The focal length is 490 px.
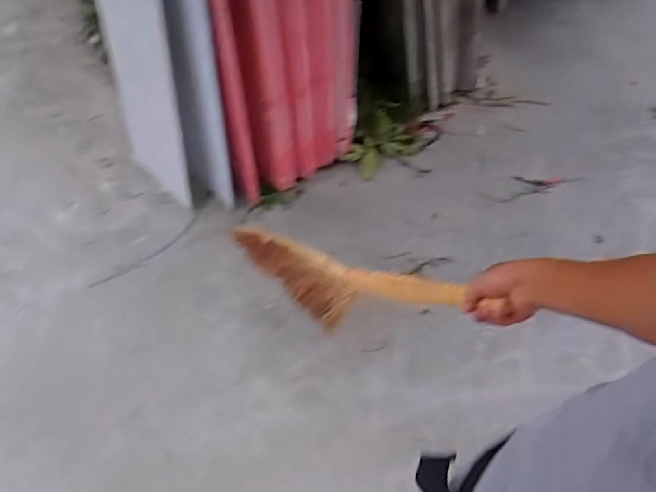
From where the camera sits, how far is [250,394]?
4.886 ft

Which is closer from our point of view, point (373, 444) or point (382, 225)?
point (373, 444)

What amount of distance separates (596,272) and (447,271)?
1.151 m

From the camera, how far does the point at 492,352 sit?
4.969 feet

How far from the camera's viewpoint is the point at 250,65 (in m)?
1.487

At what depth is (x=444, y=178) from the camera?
1930 millimetres

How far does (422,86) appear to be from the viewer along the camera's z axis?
1.982 meters

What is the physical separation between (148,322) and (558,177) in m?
1.609

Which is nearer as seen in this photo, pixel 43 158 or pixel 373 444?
pixel 373 444

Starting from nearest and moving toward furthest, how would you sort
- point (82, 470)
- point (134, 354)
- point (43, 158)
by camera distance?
point (82, 470) < point (134, 354) < point (43, 158)

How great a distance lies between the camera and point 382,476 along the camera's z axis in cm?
136.9

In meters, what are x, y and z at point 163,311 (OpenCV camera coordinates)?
(-0.525, 0.208, 1.550)

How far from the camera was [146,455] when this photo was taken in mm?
1367

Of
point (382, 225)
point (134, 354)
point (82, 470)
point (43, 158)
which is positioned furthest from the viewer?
point (43, 158)

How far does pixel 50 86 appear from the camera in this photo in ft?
7.250

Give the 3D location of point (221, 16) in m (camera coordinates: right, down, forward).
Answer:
(-0.297, -0.638, 1.352)

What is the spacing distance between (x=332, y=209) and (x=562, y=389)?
987mm

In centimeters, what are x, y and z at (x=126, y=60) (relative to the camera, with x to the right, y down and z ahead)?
(-75.2, -69.4, 181.4)

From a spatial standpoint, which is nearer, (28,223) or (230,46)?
(230,46)

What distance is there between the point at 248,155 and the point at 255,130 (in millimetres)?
102

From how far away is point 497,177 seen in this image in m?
1.938

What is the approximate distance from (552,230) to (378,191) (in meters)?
0.664

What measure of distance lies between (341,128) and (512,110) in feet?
2.863
